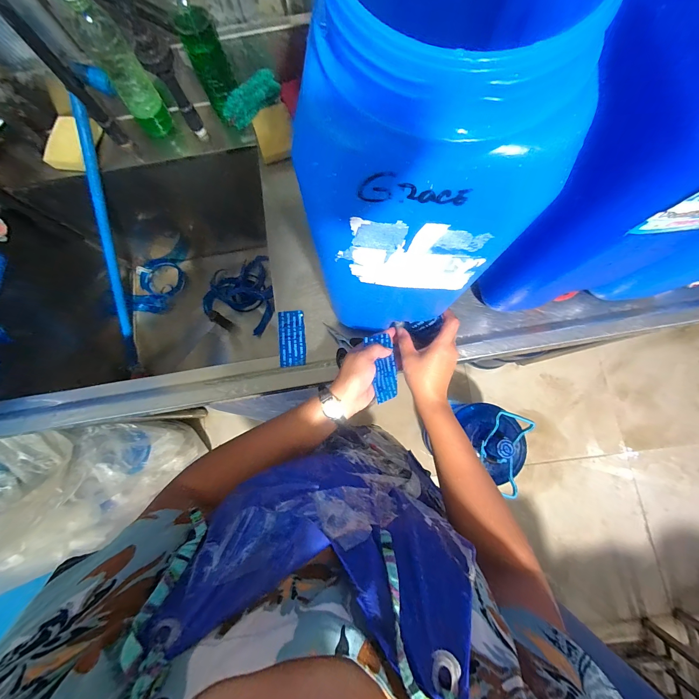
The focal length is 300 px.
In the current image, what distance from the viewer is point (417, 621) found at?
19.5 centimetres

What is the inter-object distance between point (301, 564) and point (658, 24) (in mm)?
418

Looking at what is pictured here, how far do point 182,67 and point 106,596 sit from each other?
0.78 metres

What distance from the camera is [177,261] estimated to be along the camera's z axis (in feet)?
3.05

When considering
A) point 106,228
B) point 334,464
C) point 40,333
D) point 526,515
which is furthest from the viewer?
point 526,515

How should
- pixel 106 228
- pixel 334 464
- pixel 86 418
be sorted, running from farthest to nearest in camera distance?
pixel 106 228
pixel 86 418
pixel 334 464

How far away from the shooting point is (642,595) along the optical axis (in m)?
1.14

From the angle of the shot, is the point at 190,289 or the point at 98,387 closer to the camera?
the point at 98,387

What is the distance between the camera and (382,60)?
11.3 centimetres

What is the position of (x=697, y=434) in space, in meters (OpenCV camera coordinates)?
(1.427, 0.350, 1.232)

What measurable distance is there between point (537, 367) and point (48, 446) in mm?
1668

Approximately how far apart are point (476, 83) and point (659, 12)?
7.48 inches

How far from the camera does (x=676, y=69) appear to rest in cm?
18.3

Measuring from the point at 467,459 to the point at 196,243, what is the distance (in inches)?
37.77

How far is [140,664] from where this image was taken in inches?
5.96

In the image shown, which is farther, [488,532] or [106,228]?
[106,228]

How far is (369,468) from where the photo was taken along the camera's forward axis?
1.232 feet

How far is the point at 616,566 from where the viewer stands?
1.18 meters

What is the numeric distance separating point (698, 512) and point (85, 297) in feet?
7.31

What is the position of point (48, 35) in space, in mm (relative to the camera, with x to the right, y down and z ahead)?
(-519, -541, 519)

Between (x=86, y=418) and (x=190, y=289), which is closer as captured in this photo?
(x=86, y=418)

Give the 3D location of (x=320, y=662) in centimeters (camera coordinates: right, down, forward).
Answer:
(-1.6, 17.3, 16.6)

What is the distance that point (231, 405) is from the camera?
85.1 cm
